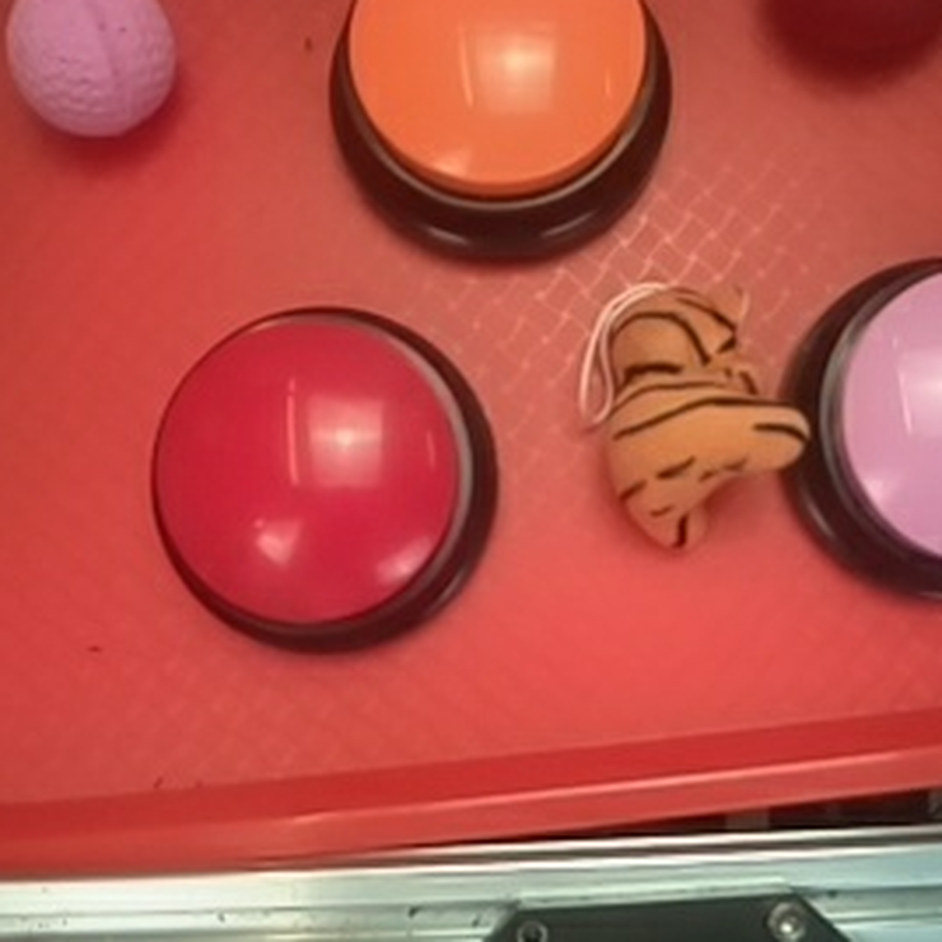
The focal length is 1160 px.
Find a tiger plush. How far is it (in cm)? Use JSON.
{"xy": [684, 421], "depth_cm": 27.0}
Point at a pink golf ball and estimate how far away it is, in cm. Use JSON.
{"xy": [96, 47], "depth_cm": 28.1}
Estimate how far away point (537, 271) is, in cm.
31.1
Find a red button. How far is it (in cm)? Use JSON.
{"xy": [313, 471], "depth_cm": 28.1}
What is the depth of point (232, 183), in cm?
31.0
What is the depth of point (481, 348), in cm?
31.0
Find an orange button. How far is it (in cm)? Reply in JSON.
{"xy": [506, 61], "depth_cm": 27.9}
